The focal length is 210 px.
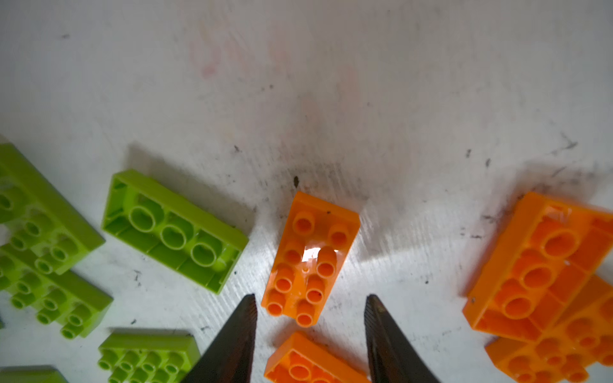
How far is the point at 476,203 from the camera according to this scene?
0.333 ft

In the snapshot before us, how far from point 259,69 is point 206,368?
0.333 feet

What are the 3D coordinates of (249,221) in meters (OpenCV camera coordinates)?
(-0.033, 0.017, 0.115)

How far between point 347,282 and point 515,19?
12.9 cm

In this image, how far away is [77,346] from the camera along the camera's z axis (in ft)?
0.517

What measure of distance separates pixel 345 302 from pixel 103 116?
15.4 centimetres

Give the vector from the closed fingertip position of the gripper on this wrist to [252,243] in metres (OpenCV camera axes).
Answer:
(-0.033, -0.022, 0.024)

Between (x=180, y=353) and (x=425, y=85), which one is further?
(x=180, y=353)

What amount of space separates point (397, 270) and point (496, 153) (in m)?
0.069

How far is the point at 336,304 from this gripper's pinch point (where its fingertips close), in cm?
3.7

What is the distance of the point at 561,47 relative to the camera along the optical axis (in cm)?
8.1

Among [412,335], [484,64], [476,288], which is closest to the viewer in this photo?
[484,64]

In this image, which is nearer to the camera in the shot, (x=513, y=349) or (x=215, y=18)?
(x=215, y=18)

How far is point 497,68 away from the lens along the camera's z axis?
85 mm

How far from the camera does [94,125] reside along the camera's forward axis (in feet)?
0.343

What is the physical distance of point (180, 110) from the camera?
9.9 cm

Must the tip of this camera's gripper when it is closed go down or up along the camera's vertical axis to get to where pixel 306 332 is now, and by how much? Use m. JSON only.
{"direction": "down", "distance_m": 0.034}

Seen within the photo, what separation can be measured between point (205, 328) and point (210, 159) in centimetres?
10.8

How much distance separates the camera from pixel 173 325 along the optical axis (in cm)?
14.4

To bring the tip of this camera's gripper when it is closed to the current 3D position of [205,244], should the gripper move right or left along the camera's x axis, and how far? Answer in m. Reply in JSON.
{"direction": "left", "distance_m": 0.053}

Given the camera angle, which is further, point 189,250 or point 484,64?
point 189,250

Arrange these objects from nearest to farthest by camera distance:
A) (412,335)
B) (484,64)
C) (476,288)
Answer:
(484,64) → (476,288) → (412,335)

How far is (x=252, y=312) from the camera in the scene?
0.301 ft

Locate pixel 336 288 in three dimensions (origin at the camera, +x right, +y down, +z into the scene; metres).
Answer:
(0.014, 0.054, 0.123)

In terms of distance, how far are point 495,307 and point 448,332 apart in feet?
0.118

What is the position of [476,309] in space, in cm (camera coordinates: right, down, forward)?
(7.9, 5.5, 10.3)

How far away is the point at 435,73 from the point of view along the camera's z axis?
8.7 centimetres
